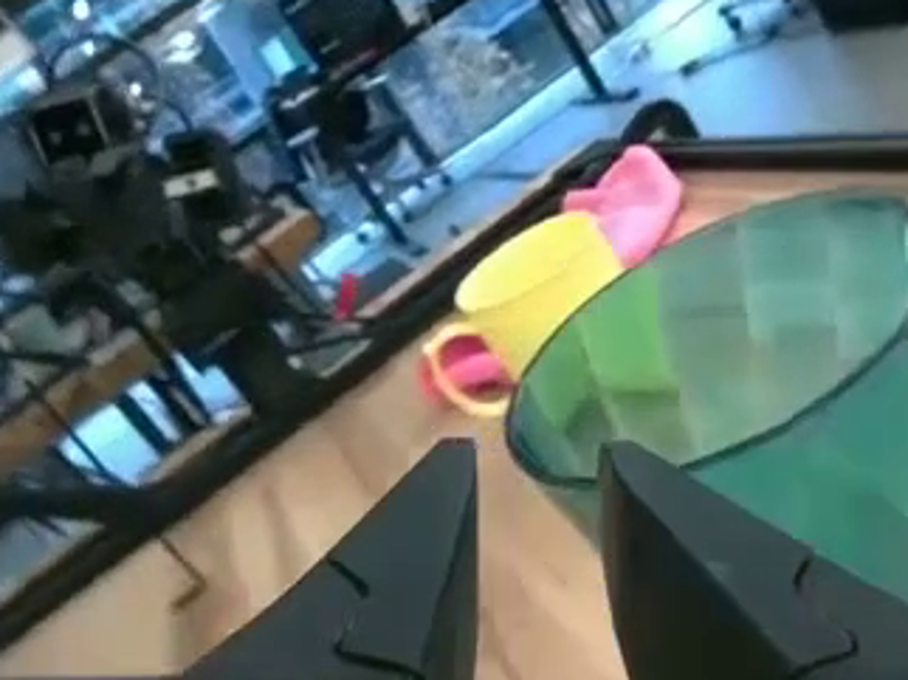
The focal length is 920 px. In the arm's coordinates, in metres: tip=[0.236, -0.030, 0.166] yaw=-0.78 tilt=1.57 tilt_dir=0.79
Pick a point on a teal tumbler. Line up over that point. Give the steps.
Teal tumbler: pixel (768, 356)
Spot straight below the gripper: below the picture
Offset right in the picture ≈ 0.034 m
Offset up in the picture ≈ 0.094 m
Picture right, in the arm's axes = (cos(yaw), sin(yaw)) = (cos(-0.78), sin(-0.78)) = (0.711, -0.703)
Picture up, in the arm's axes = (-sin(yaw), cos(yaw)) = (0.703, 0.711)
Move = offset right * picture right + offset up * picture up = 0.034 * (0.711, -0.703) + 0.094 * (0.703, 0.711) = (0.090, 0.043) m
New position = tip + move = (0.236, -0.030) + (0.090, 0.043) = (0.326, 0.013) m
Distance to move = sqrt(0.090^2 + 0.043^2) = 0.100 m
Lined up before moving (within 0.02 m)? 0.100 >= 0.02, so no
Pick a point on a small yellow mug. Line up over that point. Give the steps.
Small yellow mug: pixel (548, 269)
Spot straight below the gripper: below the picture
Offset right in the picture ≈ -0.027 m
Offset up in the picture ≈ 0.402 m
Picture right, in the arm's axes = (cos(yaw), sin(yaw)) = (cos(-0.78), sin(-0.78)) = (0.711, -0.703)
Picture up, in the arm's axes = (-sin(yaw), cos(yaw)) = (0.703, 0.711)
Move = offset right * picture right + offset up * picture up = -0.027 * (0.711, -0.703) + 0.402 * (0.703, 0.711) = (0.263, 0.305) m
New position = tip + move = (0.236, -0.030) + (0.263, 0.305) = (0.499, 0.275) m
Distance to move = sqrt(0.263^2 + 0.305^2) = 0.403 m
Lined up before moving (within 0.02 m)? 0.403 >= 0.02, so no
